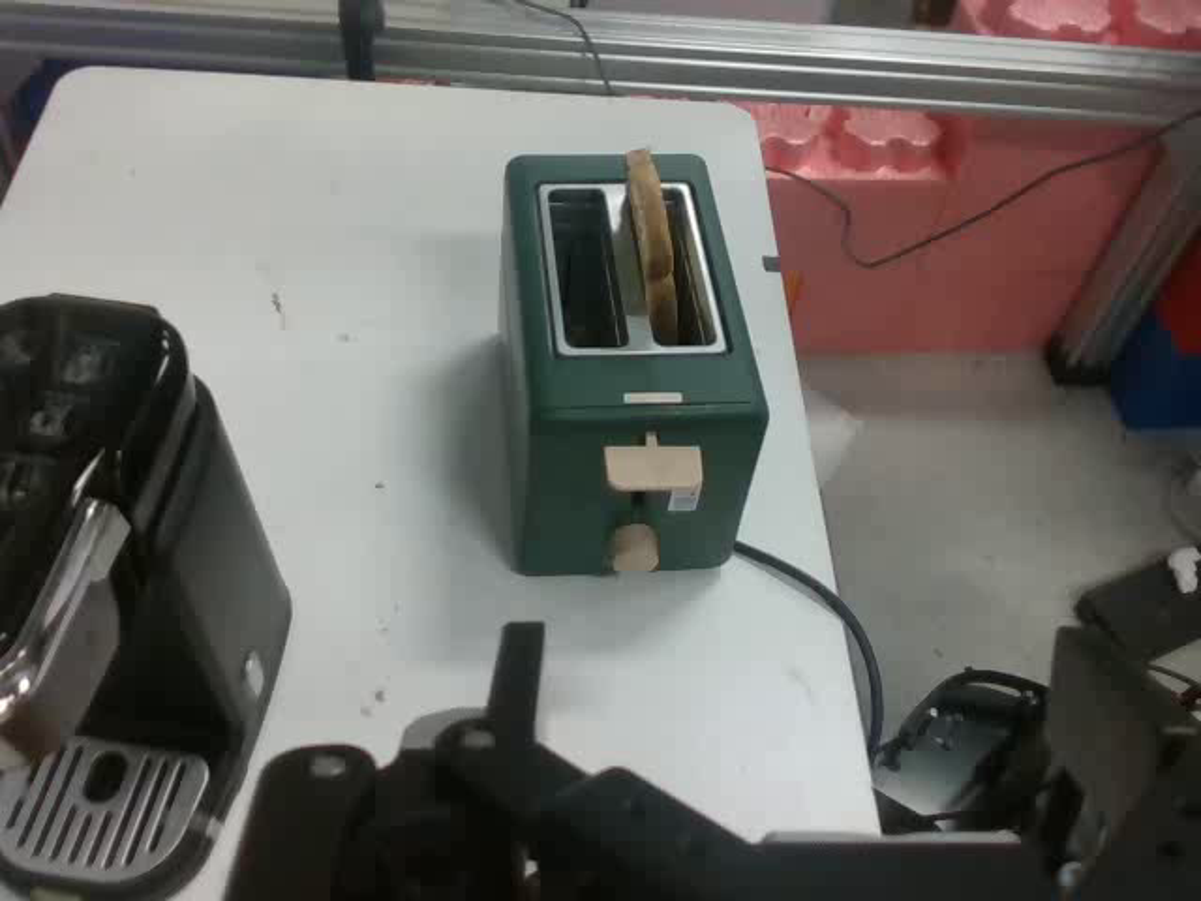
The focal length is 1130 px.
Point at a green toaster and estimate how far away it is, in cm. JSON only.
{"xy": [635, 421], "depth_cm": 58.6}
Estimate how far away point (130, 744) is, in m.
0.573
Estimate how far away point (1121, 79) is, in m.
1.215
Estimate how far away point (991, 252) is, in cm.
157.1
